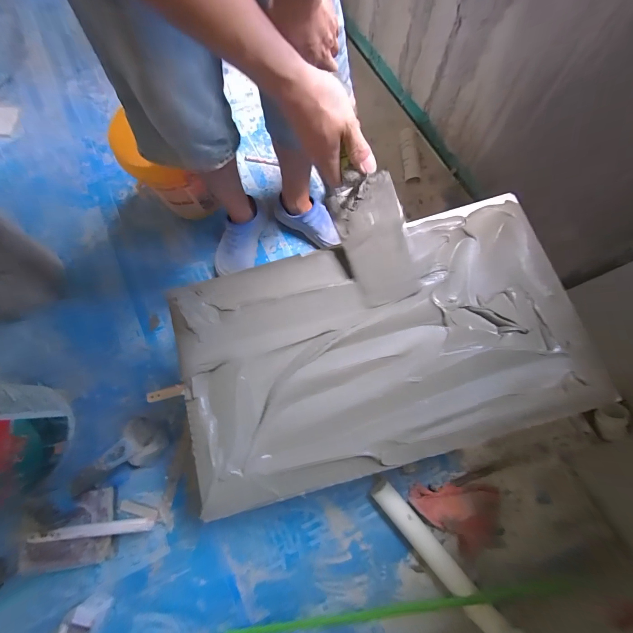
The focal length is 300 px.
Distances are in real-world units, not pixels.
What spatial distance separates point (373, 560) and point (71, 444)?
795 millimetres

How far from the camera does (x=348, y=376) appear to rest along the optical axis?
0.440m

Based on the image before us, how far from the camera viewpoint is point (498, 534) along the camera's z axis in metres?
0.695

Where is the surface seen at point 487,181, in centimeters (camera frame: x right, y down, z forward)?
(44.4, -35.3, 79.6)

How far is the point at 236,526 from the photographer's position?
0.717 metres

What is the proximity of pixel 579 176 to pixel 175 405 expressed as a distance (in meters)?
1.091

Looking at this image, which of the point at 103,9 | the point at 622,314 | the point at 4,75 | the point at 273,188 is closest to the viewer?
the point at 103,9

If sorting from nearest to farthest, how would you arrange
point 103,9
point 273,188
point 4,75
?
point 103,9, point 273,188, point 4,75

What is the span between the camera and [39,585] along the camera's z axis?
0.711 metres

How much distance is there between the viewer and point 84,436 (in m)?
0.762

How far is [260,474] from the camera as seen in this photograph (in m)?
0.409

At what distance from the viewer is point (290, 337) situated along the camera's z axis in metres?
0.454

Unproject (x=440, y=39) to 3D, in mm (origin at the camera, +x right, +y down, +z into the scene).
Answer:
(297, -666, 735)

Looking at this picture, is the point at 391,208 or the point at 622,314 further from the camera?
the point at 622,314

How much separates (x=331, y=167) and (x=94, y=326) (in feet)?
2.815

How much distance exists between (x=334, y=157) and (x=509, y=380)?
1.264ft

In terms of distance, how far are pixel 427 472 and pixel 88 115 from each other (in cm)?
155.0

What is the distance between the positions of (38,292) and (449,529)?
1.172 metres

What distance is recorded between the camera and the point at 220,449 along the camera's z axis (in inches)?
16.60

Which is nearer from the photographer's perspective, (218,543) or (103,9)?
(103,9)

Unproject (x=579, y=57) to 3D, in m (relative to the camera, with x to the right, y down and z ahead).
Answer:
(0.441, -0.435, 0.518)

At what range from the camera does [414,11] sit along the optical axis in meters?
0.764

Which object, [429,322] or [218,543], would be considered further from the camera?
[218,543]
